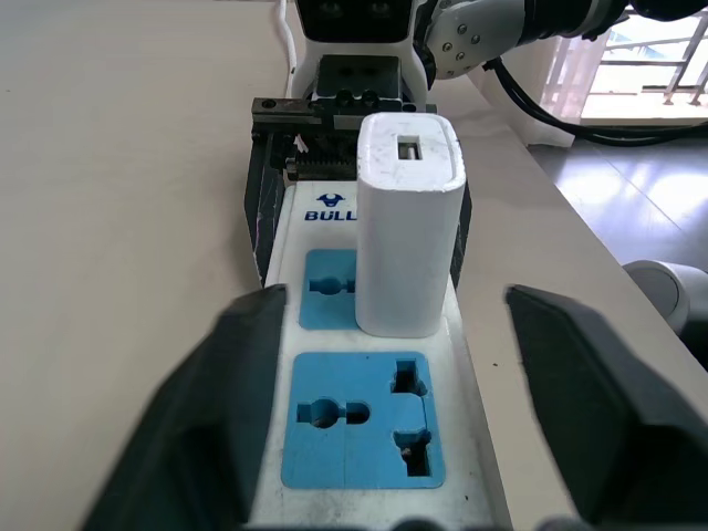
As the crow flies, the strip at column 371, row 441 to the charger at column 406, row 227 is 5.0 centimetres.
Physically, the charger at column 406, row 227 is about 6.5 centimetres in length.
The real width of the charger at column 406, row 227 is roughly 2.4 centimetres.
